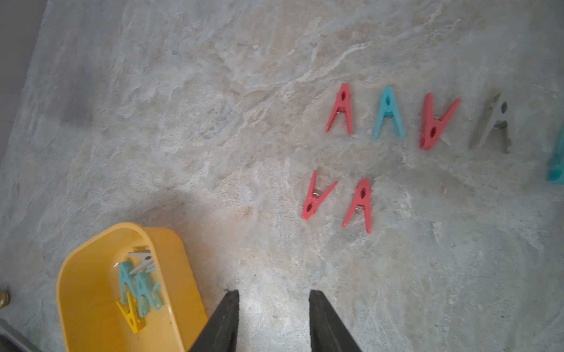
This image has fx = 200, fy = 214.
Q: Panning a tight window horizontally from the grey peg seen at [495, 122] toward the teal peg seen at [387, 113]: is that a pan to the right or left?
A: left
Q: To tow the teal peg seen at [387, 113] farther from the grey peg seen at [495, 122], which way should the robot drag it, right or left?
A: left
